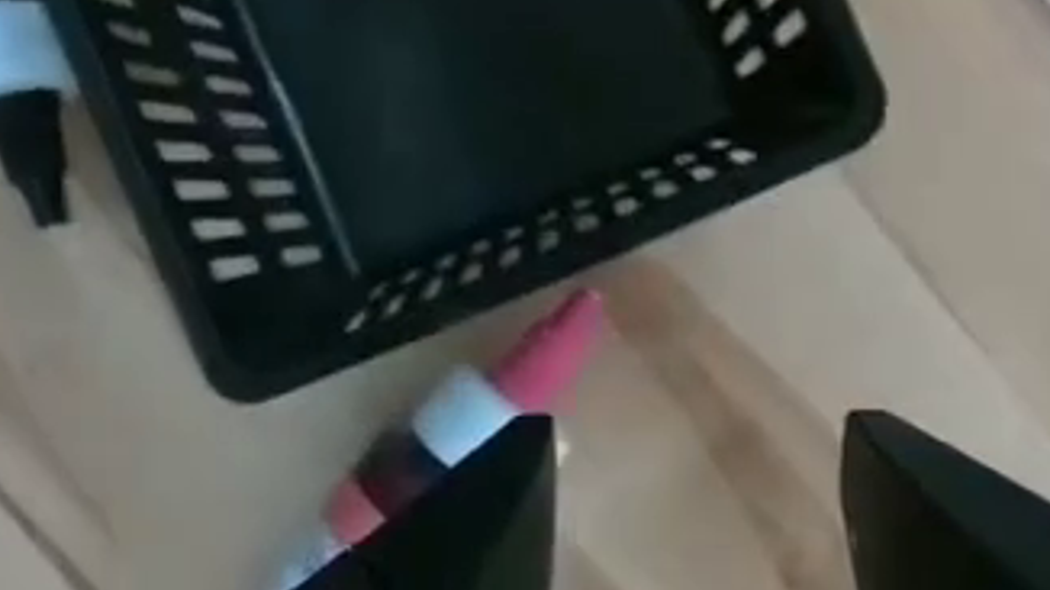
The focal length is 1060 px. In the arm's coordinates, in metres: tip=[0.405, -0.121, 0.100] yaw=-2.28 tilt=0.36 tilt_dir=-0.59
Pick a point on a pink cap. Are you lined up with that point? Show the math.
Pink cap: pixel (539, 369)
Spot straight below the gripper: (699, 385)
Error right in the picture ≈ -0.030 m
Error up in the picture ≈ 0.006 m
Picture right, in the arm's axes = (cos(yaw), sin(yaw)) = (cos(-2.28), sin(-2.28)) = (-0.651, -0.759)
Picture up, in the arm's axes = (-sin(yaw), cos(yaw)) = (0.759, -0.651)
Move = error right × picture right + error up × picture up = -0.030 × (-0.651, -0.759) + 0.006 × (0.759, -0.651) = (0.024, 0.019) m
Goal = tip + move = (0.405, -0.121) + (0.024, 0.019) = (0.429, -0.102) m
Distance to move = √(0.024² + 0.019²) = 0.031 m
Lined up (within 0.02 m)? 0.031 ≥ 0.02, so no
